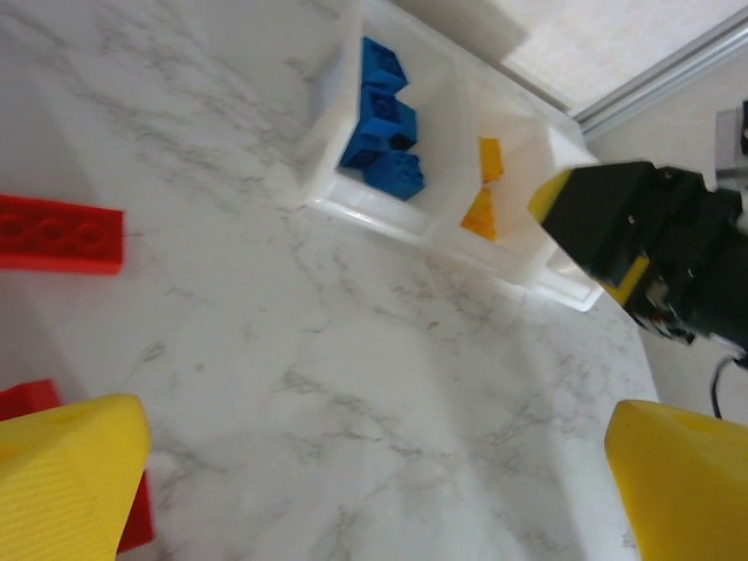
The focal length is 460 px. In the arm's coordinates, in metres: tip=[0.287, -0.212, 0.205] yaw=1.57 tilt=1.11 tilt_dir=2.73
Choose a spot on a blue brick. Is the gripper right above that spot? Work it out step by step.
Blue brick: pixel (380, 122)
Going straight down, the gripper lands at: (144, 461)
Error right in the image ≈ 0.104 m
Error up in the image ≈ 0.247 m
Image right, in the arm's axes = (cos(yaw), sin(yaw)) = (cos(1.57), sin(1.57)) = (0.001, 1.000)
Image up, in the arm's axes = (-sin(yaw), cos(yaw)) = (-1.000, 0.001)
Move = error right × image right + error up × image up = 0.104 × (0.001, 1.000) + 0.247 × (-1.000, 0.001) = (-0.247, 0.104) m
New position = tip + move = (0.287, -0.212) + (-0.247, 0.104) = (0.040, -0.108) m
Distance to move = √((-0.247)² + 0.104²) = 0.268 m
Lined up (within 0.02 m)? 0.268 ≥ 0.02, so no
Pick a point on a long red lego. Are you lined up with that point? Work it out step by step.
Long red lego: pixel (50, 236)
Going straight down, the gripper lands at: (144, 461)
Error right in the image ≈ -0.070 m
Error up in the image ≈ 0.099 m
Image right, in the arm's axes = (cos(yaw), sin(yaw)) = (cos(1.57), sin(1.57)) = (0.001, 1.000)
Image up, in the arm's axes = (-sin(yaw), cos(yaw)) = (-1.000, 0.001)
Move = error right × image right + error up × image up = -0.070 × (0.001, 1.000) + 0.099 × (-1.000, 0.001) = (-0.099, -0.070) m
New position = tip + move = (0.287, -0.212) + (-0.099, -0.070) = (0.188, -0.282) m
Distance to move = √((-0.099)² + (-0.070)²) = 0.121 m
Lined up (within 0.02 m)? 0.121 ≥ 0.02, so no
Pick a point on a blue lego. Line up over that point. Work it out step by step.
Blue lego: pixel (395, 174)
Going straight down, the gripper lands at: (144, 461)
Error right in the image ≈ 0.133 m
Error up in the image ≈ 0.221 m
Image right, in the arm's axes = (cos(yaw), sin(yaw)) = (cos(1.57), sin(1.57)) = (0.001, 1.000)
Image up, in the arm's axes = (-sin(yaw), cos(yaw)) = (-1.000, 0.001)
Move = error right × image right + error up × image up = 0.133 × (0.001, 1.000) + 0.221 × (-1.000, 0.001) = (-0.221, 0.133) m
New position = tip + move = (0.287, -0.212) + (-0.221, 0.133) = (0.066, -0.079) m
Distance to move = √((-0.221)² + 0.133²) = 0.258 m
Already lined up (within 0.02 m)? 0.258 ≥ 0.02, so no
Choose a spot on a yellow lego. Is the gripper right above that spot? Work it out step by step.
Yellow lego: pixel (492, 166)
Going straight down, the gripper lands at: (144, 461)
Error right in the image ≈ 0.267 m
Error up in the image ≈ 0.298 m
Image right, in the arm's axes = (cos(yaw), sin(yaw)) = (cos(1.57), sin(1.57)) = (0.001, 1.000)
Image up, in the arm's axes = (-sin(yaw), cos(yaw)) = (-1.000, 0.001)
Move = error right × image right + error up × image up = 0.267 × (0.001, 1.000) + 0.298 × (-1.000, 0.001) = (-0.298, 0.267) m
New position = tip + move = (0.287, -0.212) + (-0.298, 0.267) = (-0.011, 0.055) m
Distance to move = √((-0.298)² + 0.267²) = 0.400 m
Lined up (within 0.02 m)? 0.400 ≥ 0.02, so no
